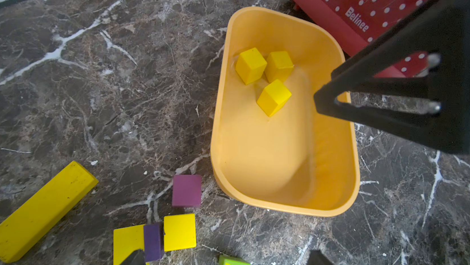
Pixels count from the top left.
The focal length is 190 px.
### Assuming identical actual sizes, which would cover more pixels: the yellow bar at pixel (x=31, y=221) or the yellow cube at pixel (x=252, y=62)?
The yellow bar.

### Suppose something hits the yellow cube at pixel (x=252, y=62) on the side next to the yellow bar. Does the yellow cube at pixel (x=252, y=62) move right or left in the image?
Right.

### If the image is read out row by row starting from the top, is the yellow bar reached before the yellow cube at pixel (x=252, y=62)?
No.

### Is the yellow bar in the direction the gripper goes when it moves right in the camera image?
No.

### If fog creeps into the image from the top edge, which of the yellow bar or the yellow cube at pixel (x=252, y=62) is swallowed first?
The yellow cube.

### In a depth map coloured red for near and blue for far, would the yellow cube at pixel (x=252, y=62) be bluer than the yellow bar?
Yes.

